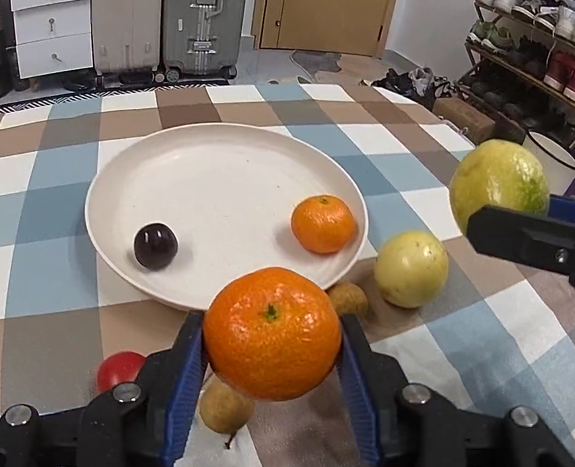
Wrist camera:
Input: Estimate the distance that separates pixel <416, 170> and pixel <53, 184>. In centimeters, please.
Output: 36.4 cm
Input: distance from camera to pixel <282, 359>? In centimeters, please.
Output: 10.0 cm
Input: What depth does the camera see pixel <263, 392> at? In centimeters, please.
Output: 10.3 cm
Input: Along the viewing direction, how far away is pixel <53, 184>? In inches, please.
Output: 11.0 in
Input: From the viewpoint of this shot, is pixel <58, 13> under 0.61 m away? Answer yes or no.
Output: no
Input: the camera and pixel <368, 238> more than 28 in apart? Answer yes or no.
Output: no
